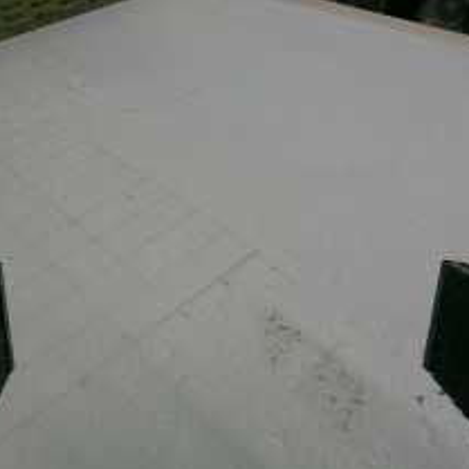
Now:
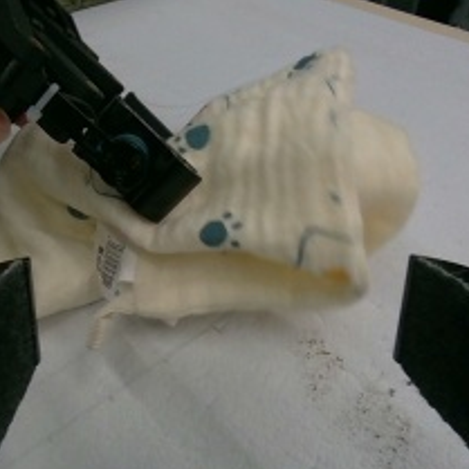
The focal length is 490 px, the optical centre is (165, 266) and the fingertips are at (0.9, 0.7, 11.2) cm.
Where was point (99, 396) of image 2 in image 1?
[72, 381]
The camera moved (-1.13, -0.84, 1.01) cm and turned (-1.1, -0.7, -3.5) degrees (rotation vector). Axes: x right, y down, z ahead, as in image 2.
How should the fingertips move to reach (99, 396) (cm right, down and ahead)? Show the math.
Match in image 1: (72, 381)
Lens distortion: small
Corrected for the turn = (72, 381) rotated by (1.1, 0.7, 3.5) degrees = (72, 365)
Shift in y = 365 − 396 = -31 px
Pixels from centre = 365 − 266 = 99 px
Depth = (focal length × move down − pixels from centre × move ahead) ÷ shift = (490 × (-0.84) − 99 × 1.01) ÷ (-31) = (-411.6 − 99.99) ÷ (-31) = -511.59 ÷ (-31) = 16.5 cm
Right of the camera = (x − centre x) × depth ÷ focal length = (99 − 165) × 16.5 ÷ 490 = -2.2 cm
Down from the camera = (y − centre y) × depth ÷ focal length = (396 − 266) × 16.5 ÷ 490 = 4.4 cm
Offset = (right, down, depth) − fingertips = (-2.2, 4.4, 16.5) − (0.9, 0.7, 11.2) = (-3.1, 3.7, 5.3) cm
Would closing now pinch that exact spot? no
